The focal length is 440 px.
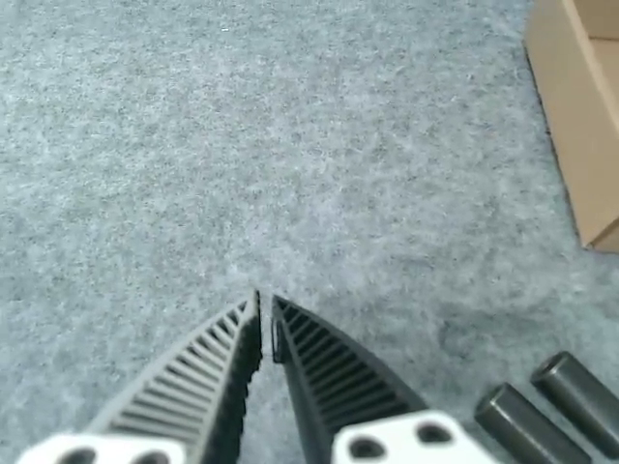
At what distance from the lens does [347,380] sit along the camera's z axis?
0.301 ft

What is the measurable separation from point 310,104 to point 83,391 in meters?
0.177

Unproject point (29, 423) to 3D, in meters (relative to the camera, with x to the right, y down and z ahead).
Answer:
(-0.107, 0.073, 0.167)

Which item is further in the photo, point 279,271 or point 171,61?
point 171,61

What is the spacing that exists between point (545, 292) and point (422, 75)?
0.137 meters

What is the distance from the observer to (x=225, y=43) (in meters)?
0.274

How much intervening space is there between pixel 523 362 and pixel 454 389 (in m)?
0.030

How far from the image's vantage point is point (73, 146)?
0.239 m

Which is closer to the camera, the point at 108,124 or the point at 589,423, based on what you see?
the point at 589,423

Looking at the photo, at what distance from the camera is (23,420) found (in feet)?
0.552

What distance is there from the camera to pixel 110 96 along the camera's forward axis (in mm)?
256

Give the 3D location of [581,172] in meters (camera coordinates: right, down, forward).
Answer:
(0.123, -0.028, 0.197)

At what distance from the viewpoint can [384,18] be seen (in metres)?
0.276

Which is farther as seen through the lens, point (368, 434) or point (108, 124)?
point (108, 124)

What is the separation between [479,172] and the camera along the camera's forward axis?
0.216 meters

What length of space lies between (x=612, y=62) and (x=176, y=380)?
0.294 meters

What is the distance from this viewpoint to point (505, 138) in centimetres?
22.6
